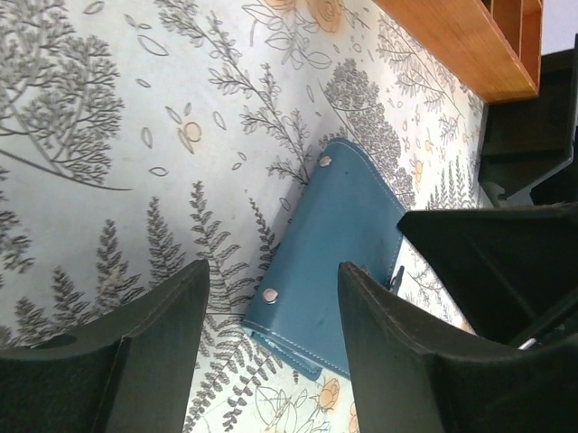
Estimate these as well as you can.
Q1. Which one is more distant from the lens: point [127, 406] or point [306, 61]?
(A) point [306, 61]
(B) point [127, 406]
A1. (A) point [306, 61]

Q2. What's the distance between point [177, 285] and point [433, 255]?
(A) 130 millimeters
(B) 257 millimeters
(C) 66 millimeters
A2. (A) 130 millimeters

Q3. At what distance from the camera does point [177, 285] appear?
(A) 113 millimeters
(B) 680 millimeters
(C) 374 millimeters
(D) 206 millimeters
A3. (A) 113 millimeters

